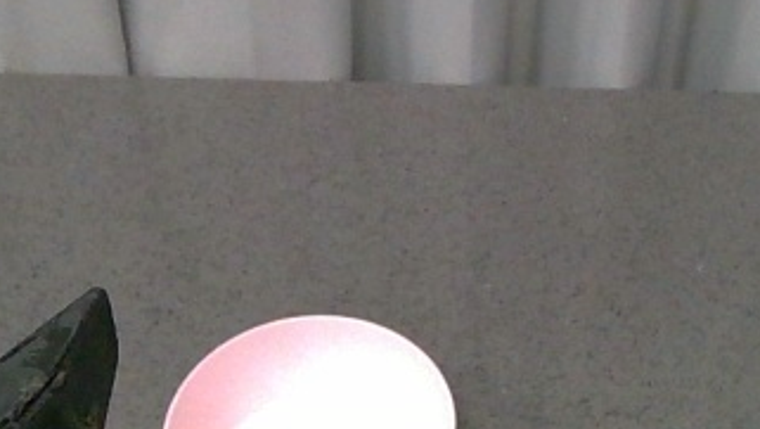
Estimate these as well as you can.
In the gripper's forward direction, the gap from the tips to the bowl seen at (313, 427) measures 23 cm.
Compared with the fingertips, the bowl seen at (313, 427) sits off to the side by 5 cm left.
Per the wrist feed, pointing the jaws at the bowl seen at (313, 427) needs a move down.
